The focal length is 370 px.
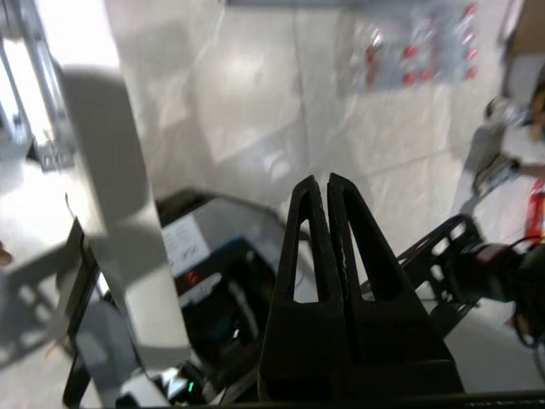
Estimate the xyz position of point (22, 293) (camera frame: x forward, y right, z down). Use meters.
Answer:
(0.827, -0.536, 0.192)

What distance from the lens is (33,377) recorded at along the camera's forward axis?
87.8 centimetres

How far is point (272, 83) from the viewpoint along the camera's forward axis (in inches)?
40.17

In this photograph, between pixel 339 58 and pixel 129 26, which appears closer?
pixel 129 26

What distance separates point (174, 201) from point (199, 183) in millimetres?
82

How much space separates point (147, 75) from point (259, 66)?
0.290m

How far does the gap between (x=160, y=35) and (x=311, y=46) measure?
42.1cm

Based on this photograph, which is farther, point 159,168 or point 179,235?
point 159,168

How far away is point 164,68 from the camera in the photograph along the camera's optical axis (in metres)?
0.867

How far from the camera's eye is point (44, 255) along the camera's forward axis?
0.829 meters

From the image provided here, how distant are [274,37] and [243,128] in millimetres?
252

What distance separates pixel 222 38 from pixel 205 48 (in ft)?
0.172

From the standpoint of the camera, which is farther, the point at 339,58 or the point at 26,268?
the point at 339,58

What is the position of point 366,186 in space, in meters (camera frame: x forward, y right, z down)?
(1.331, 0.342, -0.066)

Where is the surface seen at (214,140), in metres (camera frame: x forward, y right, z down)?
(0.975, -0.149, -0.164)

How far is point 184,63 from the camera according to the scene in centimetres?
88.8

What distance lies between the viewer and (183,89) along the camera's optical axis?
2.954ft

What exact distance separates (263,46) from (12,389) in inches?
39.64

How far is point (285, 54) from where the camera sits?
3.345ft

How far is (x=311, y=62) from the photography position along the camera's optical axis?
106.9 centimetres

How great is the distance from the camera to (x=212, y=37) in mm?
906
